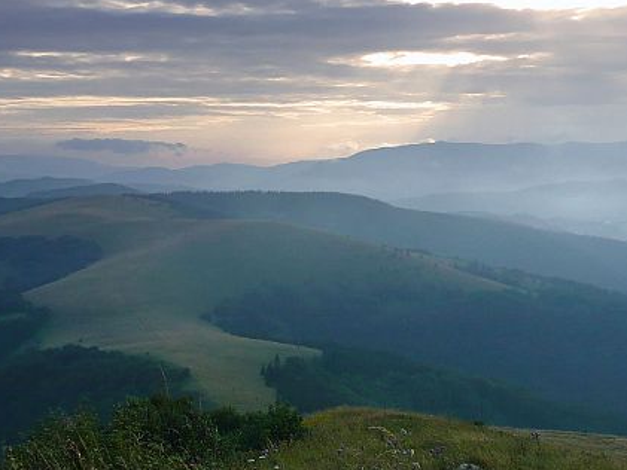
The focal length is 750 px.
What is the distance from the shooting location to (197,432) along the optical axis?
2233cm

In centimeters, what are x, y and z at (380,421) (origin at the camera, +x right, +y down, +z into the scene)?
(270, 795, 3203)

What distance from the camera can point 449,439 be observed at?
87.6 feet

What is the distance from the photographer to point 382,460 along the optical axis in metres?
19.0

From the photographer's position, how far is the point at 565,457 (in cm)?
2628

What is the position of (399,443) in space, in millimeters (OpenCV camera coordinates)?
(2624, 6650, 24008)

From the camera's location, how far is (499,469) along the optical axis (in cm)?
2188

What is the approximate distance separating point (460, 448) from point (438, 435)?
3848 millimetres

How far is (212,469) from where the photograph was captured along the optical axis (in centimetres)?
1355

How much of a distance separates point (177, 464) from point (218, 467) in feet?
5.38

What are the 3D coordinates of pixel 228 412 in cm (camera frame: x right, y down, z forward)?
(-393, 814, 3363)

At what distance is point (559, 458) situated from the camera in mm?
25569

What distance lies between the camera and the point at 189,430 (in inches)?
908

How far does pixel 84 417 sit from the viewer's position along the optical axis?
55.8 feet
